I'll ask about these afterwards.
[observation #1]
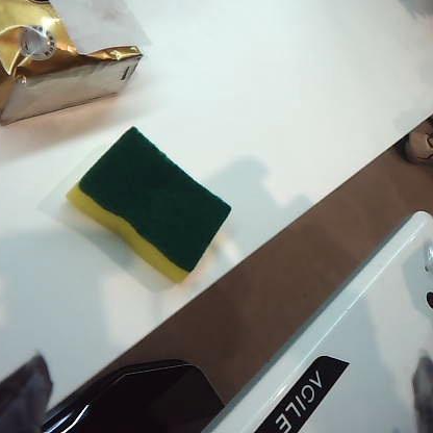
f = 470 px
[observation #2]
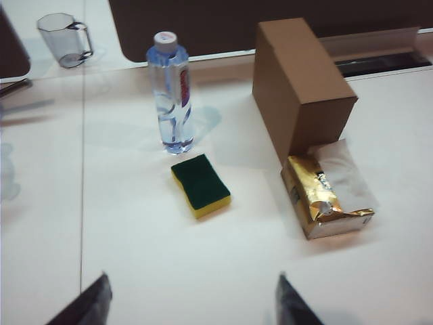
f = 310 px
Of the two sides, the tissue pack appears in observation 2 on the right.
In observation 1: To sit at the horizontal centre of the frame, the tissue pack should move right.
